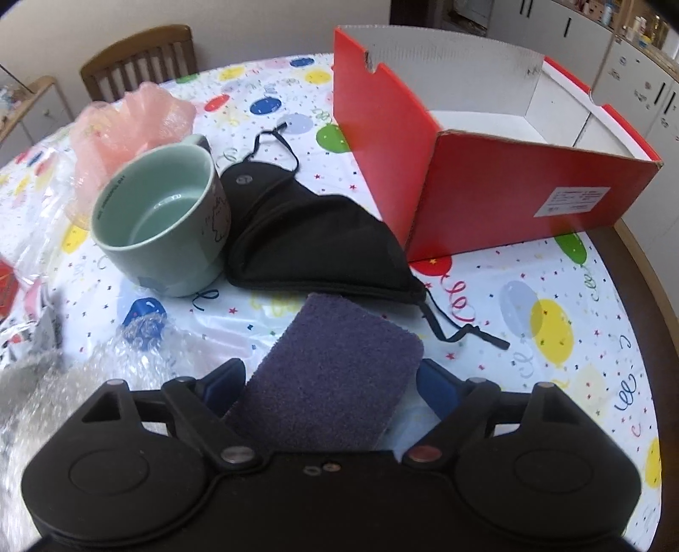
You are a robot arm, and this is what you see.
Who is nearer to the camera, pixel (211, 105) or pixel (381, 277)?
Looking at pixel (211, 105) and pixel (381, 277), what sits nearer the lens is pixel (381, 277).
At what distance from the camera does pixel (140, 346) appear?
The z-distance from the camera to pixel (140, 346) is 18.8 cm.
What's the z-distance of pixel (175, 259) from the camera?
The distance from the camera to pixel (175, 259) is 16.3 cm.
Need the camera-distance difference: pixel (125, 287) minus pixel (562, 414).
Behind pixel (562, 414), at a greater camera distance, sits pixel (125, 287), by 14.4 cm.
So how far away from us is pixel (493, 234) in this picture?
In camera coordinates, pixel (493, 234) has a depth of 21.0 cm.
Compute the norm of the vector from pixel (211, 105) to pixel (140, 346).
The straight-line distance between pixel (211, 105) and pixel (140, 346) is 32.0 cm.
